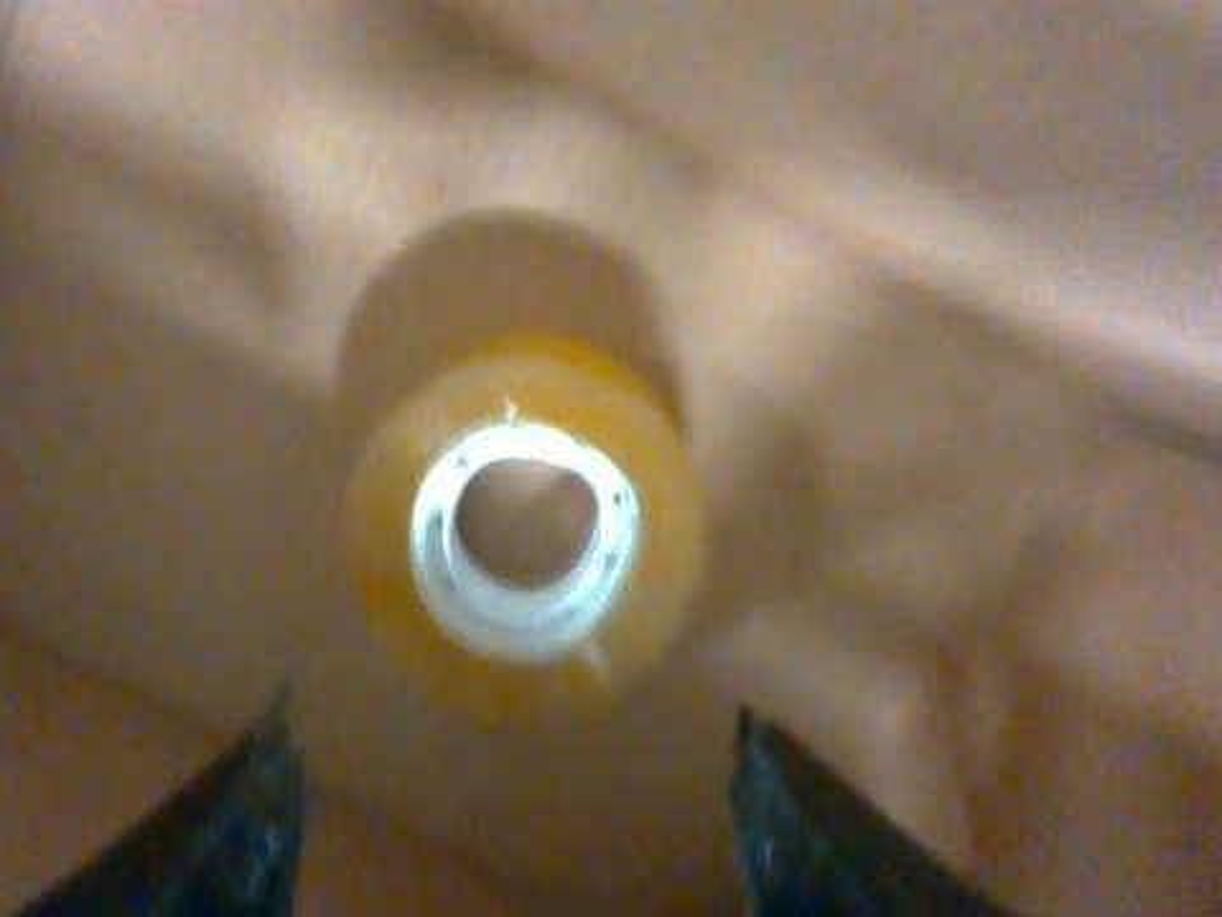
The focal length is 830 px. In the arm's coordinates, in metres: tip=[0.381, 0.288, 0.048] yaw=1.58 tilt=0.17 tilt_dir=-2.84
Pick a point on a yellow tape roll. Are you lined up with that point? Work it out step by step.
Yellow tape roll: pixel (520, 648)
Spot straight below the gripper: (536, 580)
Error right in the picture ≈ -0.002 m
Error up in the picture ≈ -0.010 m
Picture right, in the arm's axes = (cos(yaw), sin(yaw)) = (cos(1.58), sin(1.58)) = (-0.009, 1.000)
Picture up, in the arm's axes = (-sin(yaw), cos(yaw)) = (-1.000, -0.009)
Move = error right × picture right + error up × picture up = -0.002 × (-0.009, 1.000) + (-0.010) × (-1.000, -0.009) = (0.010, -0.002) m
Target = tip + move = (0.381, 0.288) + (0.010, -0.002) = (0.391, 0.286) m
Distance to move = √(0.010² + (-0.002)²) = 0.010 m
Lined up (within 0.02 m)? 0.010 < 0.02, so yes
